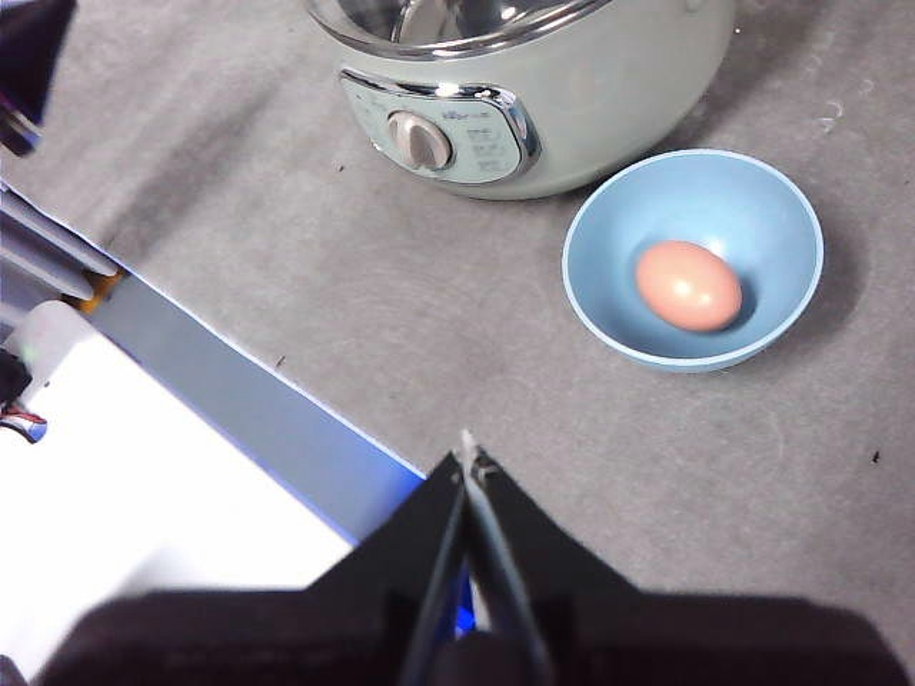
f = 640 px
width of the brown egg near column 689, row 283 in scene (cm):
6
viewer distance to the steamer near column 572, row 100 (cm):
33
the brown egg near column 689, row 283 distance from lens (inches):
13
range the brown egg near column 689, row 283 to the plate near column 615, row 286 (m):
0.04
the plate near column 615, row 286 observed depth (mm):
363
